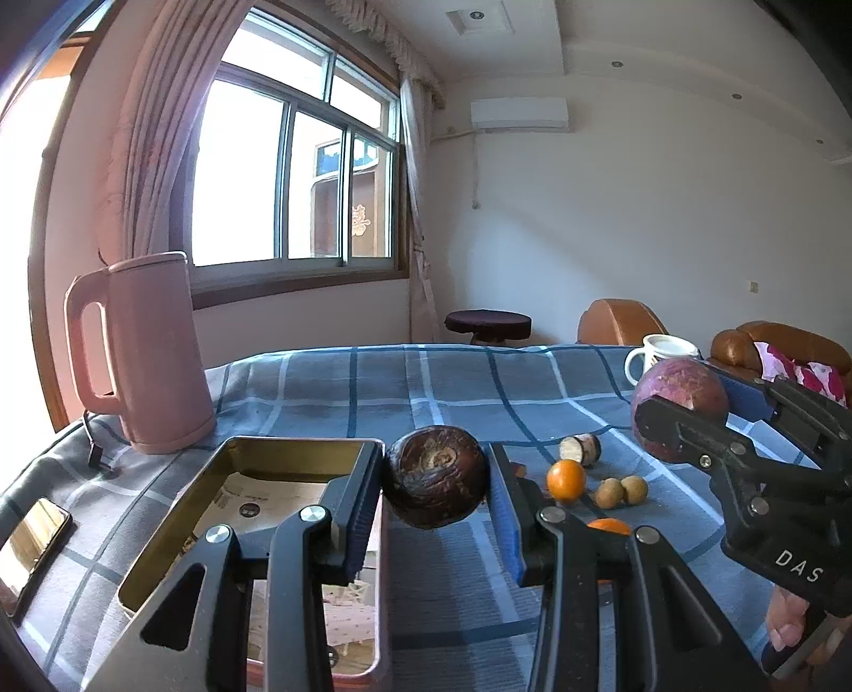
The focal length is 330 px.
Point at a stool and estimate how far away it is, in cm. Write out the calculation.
Location: (488, 325)
Edge pixels: (444, 325), (532, 329)
Span in the image = sqrt((532 - 444)**2 + (329 - 325)**2) = 88 px
Actual span ~ 61.4 cm
Depth = focal length * actual span / span in the image = 330 * 61.4 / 88 = 230.2 cm
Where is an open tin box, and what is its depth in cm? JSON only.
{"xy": [256, 469], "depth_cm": 27.1}
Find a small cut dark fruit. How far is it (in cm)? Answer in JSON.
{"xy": [581, 449], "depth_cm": 28.7}
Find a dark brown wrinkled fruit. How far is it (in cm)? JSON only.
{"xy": [435, 477], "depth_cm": 10.3}
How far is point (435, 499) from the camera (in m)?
0.10
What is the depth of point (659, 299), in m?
2.11
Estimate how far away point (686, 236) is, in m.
1.86
